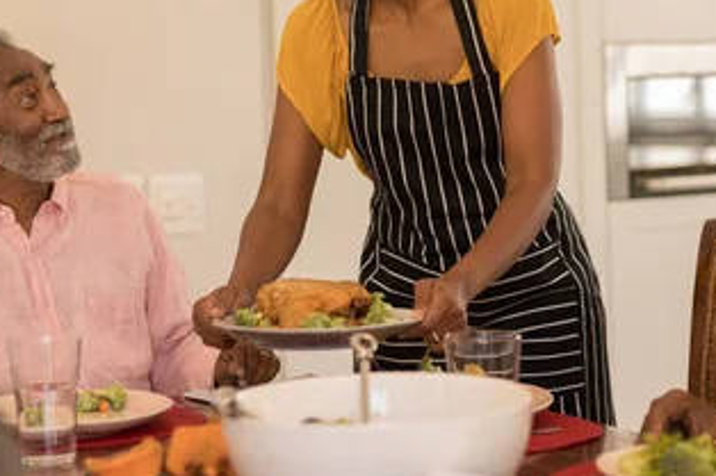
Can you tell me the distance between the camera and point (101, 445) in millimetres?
1996

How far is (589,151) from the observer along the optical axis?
4.17 meters

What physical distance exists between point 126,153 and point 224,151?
9.0 inches

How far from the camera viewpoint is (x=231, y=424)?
1.45m

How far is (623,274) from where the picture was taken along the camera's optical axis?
4244 millimetres

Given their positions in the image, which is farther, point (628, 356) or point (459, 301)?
point (628, 356)

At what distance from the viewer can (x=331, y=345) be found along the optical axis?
2056mm

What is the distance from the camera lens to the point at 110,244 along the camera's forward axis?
279cm

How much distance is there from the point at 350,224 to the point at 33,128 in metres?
1.24

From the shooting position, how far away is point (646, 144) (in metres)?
4.28

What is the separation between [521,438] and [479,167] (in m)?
1.28

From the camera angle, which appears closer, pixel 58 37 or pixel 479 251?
pixel 479 251

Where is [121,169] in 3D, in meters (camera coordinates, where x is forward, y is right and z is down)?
(3.59, -0.50, -0.15)

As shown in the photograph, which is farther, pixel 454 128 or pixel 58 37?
pixel 58 37

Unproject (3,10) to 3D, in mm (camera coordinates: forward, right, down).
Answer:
(3445, -725, -466)

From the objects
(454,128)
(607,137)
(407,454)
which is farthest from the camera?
(607,137)

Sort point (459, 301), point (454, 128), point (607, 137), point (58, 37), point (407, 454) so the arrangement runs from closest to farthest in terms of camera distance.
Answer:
point (407, 454), point (459, 301), point (454, 128), point (58, 37), point (607, 137)

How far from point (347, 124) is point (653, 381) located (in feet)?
5.97

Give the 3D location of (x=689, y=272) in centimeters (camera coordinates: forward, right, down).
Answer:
(435, 85, 9)

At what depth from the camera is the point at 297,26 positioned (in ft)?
9.01

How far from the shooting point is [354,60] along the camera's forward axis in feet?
8.91

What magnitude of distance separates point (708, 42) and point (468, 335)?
2.67 metres

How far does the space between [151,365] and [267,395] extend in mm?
1235
